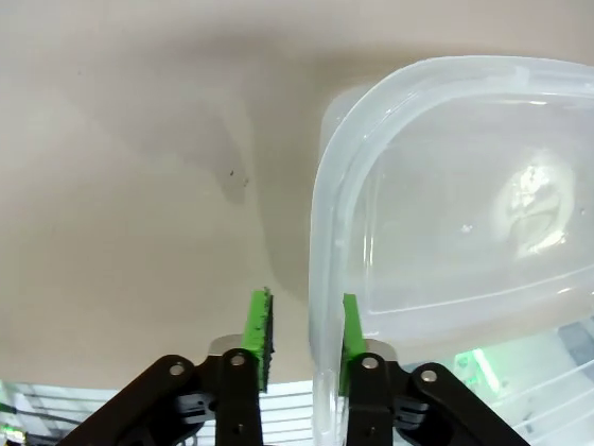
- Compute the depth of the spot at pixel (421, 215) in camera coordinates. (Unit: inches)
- Roughly 8.0in
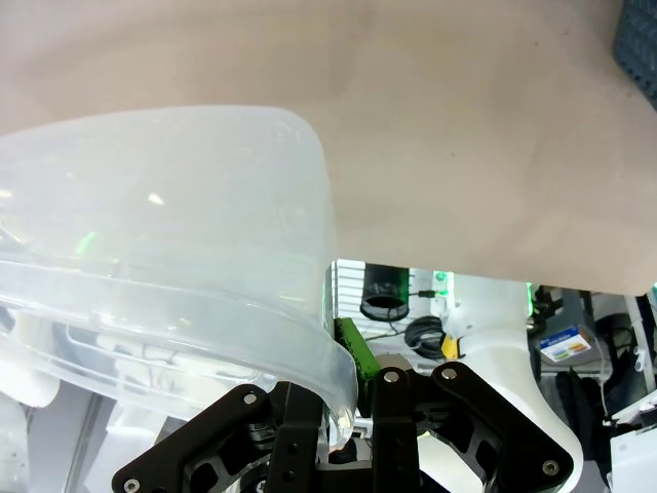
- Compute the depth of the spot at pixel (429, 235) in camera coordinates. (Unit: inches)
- Roughly 14.8in
